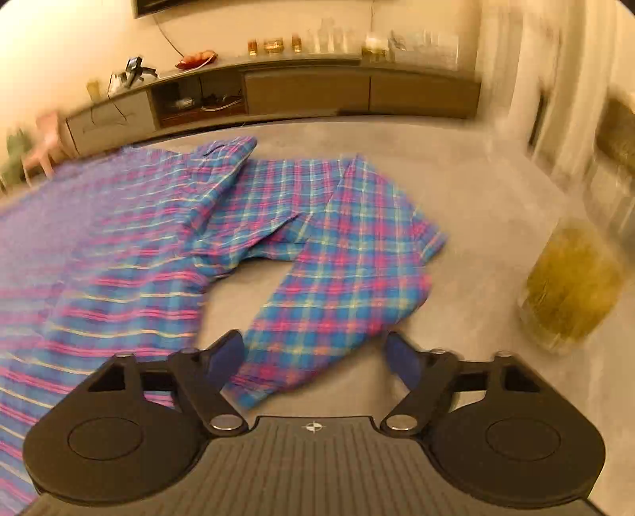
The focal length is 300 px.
Q1. Find the depth of the spot at pixel (291, 79). I need it in centimeters. Round it.
A1. 117

Q2. Find the depth of the spot at pixel (86, 131). I need it in centimeters. Round it.
A2. 117

Q3. Find the depth of the spot at pixel (283, 56). I need it in centimeters. Round it.
A3. 118

